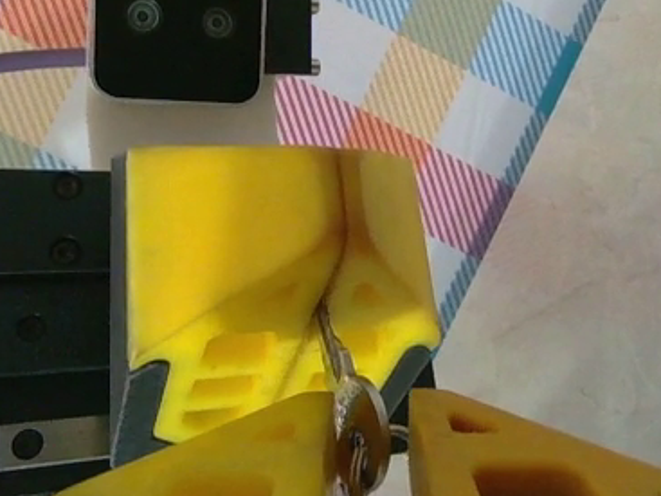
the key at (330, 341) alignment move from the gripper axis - Left 0.006 metres; up 0.005 metres.
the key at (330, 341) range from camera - 0.100 metres.
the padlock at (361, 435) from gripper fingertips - 0.004 metres.
